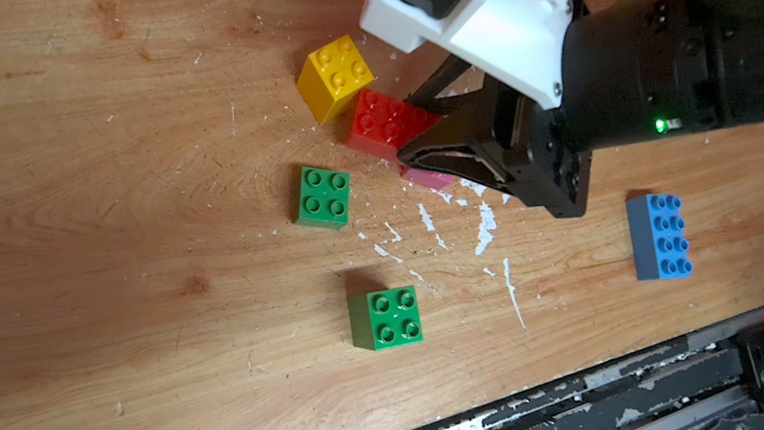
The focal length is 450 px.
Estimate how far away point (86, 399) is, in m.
0.245
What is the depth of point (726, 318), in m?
0.374
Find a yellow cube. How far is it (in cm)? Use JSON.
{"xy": [337, 74], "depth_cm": 26.9}
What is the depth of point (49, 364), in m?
0.243
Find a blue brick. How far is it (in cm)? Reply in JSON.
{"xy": [654, 212], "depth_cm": 34.8}
